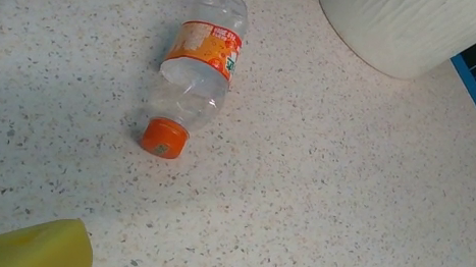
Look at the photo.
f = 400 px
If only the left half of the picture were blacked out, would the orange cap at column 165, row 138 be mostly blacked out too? yes
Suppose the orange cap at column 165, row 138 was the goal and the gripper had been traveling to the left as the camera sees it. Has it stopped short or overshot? stopped short
